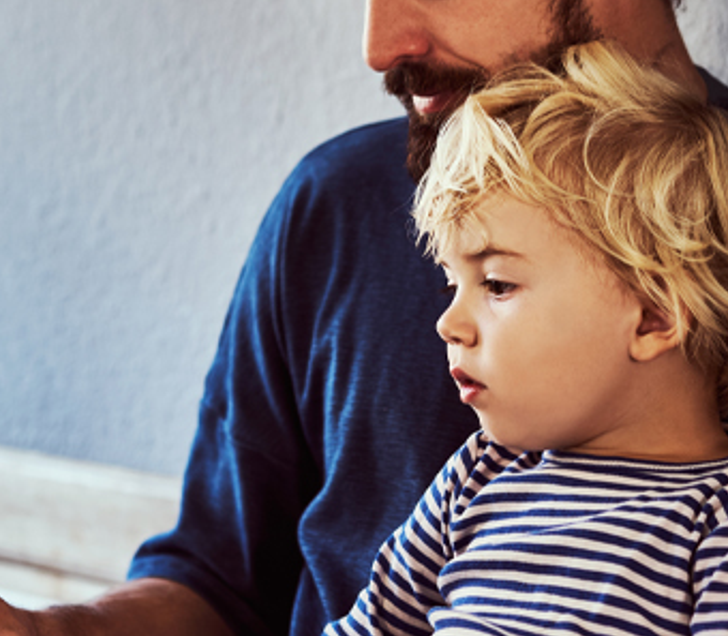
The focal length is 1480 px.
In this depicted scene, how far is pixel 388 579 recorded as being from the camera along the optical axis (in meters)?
1.10

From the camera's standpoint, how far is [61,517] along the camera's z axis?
1.79m

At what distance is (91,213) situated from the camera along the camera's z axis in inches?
72.1

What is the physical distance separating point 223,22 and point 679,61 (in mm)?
620

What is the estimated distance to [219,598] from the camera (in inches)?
54.4

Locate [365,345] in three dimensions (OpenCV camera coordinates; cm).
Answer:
(0, 2, 130)

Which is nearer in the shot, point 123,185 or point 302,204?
point 302,204

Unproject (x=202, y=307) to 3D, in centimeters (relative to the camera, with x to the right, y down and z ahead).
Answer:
(-19, -1, 175)

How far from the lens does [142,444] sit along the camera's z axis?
1.82 meters

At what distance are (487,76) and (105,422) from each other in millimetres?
828

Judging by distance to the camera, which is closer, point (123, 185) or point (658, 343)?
point (658, 343)

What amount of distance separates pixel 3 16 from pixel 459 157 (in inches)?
40.4

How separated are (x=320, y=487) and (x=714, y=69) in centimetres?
54

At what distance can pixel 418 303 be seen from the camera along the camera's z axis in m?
1.28

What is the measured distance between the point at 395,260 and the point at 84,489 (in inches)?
25.3

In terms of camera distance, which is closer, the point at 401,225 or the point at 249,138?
the point at 401,225

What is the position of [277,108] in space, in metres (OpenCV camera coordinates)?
(-0.10, -0.24, 1.67)

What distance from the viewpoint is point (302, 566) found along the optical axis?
1415 mm

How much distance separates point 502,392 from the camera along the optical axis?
99 cm

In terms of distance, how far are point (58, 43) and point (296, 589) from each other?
0.80m

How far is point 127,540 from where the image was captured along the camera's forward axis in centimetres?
173

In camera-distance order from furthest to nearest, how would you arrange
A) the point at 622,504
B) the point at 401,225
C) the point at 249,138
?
the point at 249,138 → the point at 401,225 → the point at 622,504

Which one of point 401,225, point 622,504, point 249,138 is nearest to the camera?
point 622,504
